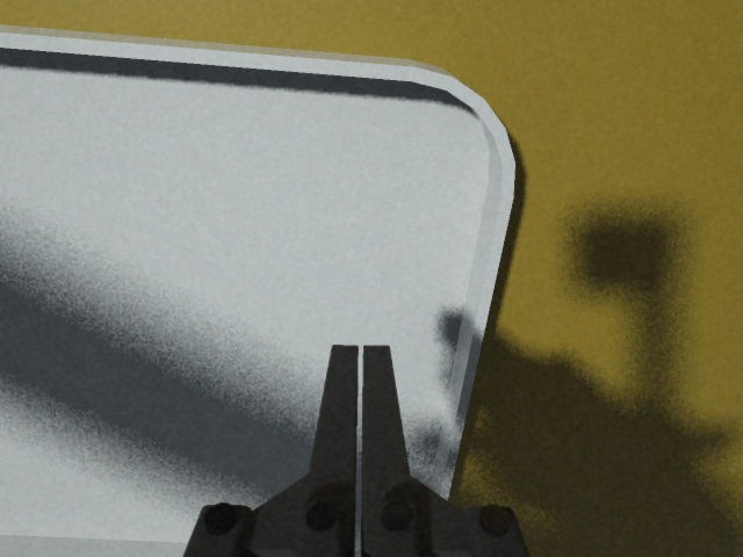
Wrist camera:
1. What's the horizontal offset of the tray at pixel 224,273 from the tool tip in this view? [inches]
Left: 2.1 inches
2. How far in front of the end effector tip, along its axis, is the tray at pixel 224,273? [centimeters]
8.0 centimeters
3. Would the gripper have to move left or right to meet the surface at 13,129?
Left
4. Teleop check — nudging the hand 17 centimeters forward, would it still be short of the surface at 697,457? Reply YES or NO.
NO
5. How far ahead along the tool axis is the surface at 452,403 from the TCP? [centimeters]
6.9 centimeters
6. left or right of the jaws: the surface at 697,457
Right
